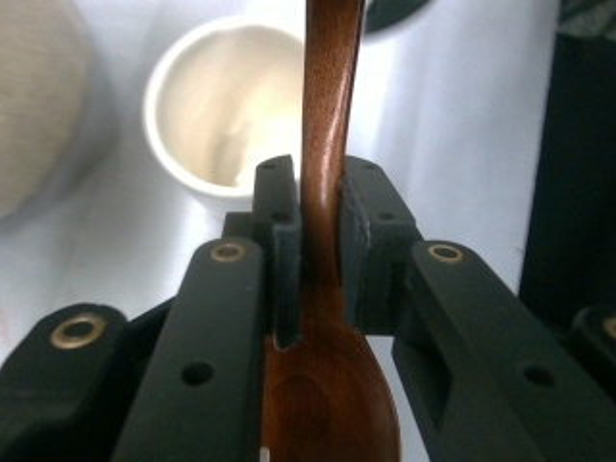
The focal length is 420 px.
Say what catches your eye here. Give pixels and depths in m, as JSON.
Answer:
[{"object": "cup", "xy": [228, 106], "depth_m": 0.169}]

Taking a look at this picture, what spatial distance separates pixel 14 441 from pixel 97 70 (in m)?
0.215

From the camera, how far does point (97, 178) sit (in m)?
0.199

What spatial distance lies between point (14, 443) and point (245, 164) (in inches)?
6.15

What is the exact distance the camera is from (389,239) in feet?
0.278

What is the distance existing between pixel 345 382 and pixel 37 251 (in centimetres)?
16.8

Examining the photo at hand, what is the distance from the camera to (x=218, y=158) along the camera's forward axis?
0.182m

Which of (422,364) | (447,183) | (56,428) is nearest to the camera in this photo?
(56,428)

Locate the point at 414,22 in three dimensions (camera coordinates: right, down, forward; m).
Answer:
(0.054, -0.106, 0.215)

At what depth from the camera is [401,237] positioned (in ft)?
0.279

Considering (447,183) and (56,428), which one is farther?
(447,183)

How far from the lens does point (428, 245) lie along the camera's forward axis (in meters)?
0.083

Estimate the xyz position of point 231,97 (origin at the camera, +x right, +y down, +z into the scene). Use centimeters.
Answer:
(-3.1, -5.4, 16.6)

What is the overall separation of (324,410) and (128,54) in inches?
7.94

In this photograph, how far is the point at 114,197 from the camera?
197 millimetres

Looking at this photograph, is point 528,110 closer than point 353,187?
No

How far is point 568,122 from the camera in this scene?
291mm

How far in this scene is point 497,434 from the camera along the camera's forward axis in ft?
0.173
